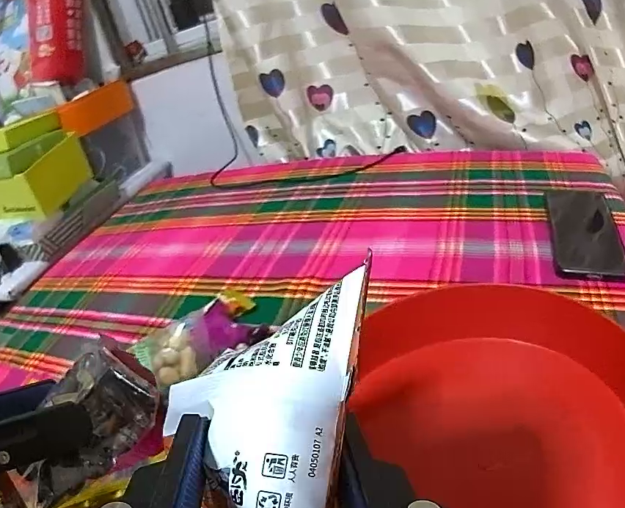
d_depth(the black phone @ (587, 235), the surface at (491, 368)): 4.0 inches
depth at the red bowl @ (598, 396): 9.3 inches
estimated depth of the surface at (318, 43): 28.1 inches
